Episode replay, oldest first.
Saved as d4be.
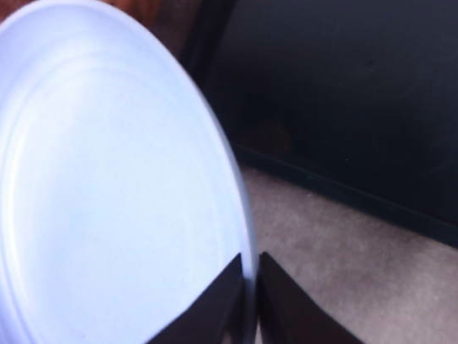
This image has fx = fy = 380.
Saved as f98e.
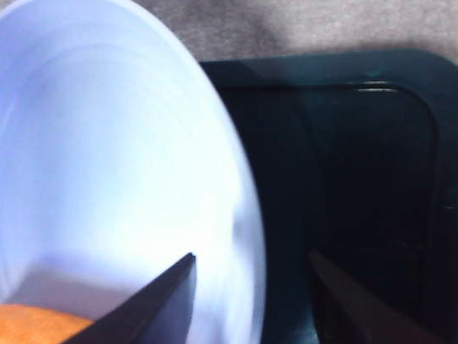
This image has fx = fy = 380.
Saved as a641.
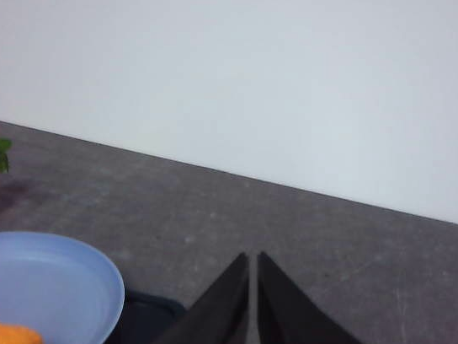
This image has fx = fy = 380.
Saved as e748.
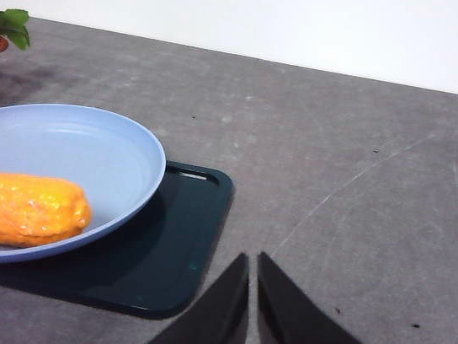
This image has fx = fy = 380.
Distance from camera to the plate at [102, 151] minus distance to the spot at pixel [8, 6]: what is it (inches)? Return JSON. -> {"result_in": -15.0}
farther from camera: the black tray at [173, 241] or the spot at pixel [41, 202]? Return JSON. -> {"result": "black tray at [173, 241]"}
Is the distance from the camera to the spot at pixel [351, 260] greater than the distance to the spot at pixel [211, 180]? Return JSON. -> {"result": false}
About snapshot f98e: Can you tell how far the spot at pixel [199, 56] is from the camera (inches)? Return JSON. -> {"result_in": 6.1}
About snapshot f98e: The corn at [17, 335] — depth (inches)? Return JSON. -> {"result_in": 6.3}
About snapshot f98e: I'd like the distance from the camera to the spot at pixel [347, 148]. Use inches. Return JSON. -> {"result_in": 4.8}
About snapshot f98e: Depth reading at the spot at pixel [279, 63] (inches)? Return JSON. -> {"result_in": 5.2}
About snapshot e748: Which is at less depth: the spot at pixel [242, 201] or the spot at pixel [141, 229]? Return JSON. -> {"result": "spot at pixel [141, 229]"}
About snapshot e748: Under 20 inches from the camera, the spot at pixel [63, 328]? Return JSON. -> {"result": true}
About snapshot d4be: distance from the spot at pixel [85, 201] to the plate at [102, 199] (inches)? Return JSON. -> {"result_in": 0.5}
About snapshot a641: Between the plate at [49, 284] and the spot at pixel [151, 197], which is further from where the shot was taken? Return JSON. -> {"result": "spot at pixel [151, 197]"}
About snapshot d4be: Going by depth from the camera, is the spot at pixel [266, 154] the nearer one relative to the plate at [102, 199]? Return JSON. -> {"result": false}
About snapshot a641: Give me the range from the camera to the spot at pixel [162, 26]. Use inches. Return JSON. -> {"result_in": 26.9}
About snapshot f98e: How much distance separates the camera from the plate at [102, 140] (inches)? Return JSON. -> {"result_in": 7.0}
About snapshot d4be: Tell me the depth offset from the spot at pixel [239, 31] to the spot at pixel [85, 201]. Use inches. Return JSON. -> {"result_in": -3.2}
